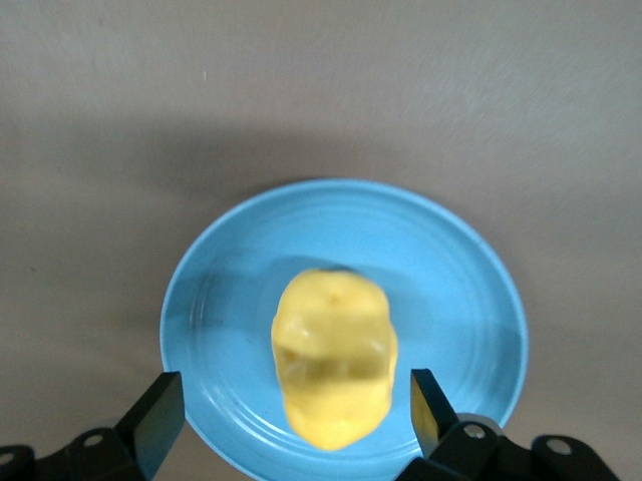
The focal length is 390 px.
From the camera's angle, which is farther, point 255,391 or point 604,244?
point 255,391

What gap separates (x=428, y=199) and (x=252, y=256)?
100 mm

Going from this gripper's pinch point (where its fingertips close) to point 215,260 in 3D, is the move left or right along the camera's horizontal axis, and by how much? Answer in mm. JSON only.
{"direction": "left", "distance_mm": 49}

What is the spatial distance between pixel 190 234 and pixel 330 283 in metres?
0.088

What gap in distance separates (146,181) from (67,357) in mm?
136

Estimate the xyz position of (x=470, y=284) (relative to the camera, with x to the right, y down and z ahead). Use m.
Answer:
(0.078, 0.022, 0.204)

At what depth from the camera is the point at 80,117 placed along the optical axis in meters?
0.212

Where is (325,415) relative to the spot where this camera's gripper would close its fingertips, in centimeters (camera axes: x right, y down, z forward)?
(1.2, 2.1, 1.7)

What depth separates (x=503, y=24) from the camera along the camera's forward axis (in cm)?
18.2

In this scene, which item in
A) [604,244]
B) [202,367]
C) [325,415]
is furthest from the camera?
[202,367]

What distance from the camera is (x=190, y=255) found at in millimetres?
204

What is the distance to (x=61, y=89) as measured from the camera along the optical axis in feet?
0.686

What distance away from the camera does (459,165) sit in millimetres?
201

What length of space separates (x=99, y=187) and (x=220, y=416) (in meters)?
0.156

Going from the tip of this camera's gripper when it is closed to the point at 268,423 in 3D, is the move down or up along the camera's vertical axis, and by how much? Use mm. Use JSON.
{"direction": "down", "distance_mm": 55}

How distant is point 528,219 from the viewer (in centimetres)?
20.5

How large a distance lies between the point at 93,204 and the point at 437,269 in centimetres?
19.9

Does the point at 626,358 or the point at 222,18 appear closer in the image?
the point at 222,18

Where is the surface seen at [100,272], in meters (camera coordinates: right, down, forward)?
(-0.137, 0.018, 0.236)

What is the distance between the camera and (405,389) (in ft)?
0.752

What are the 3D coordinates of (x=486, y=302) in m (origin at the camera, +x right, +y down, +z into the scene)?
(0.086, 0.032, 0.204)

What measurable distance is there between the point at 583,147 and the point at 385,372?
0.491ft

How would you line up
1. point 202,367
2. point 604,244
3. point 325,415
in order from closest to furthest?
point 325,415 < point 604,244 < point 202,367

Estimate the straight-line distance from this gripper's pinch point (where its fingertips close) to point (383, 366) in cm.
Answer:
4.7

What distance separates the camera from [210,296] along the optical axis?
0.221 meters

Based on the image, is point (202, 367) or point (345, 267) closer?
point (345, 267)

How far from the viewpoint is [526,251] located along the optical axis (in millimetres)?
210
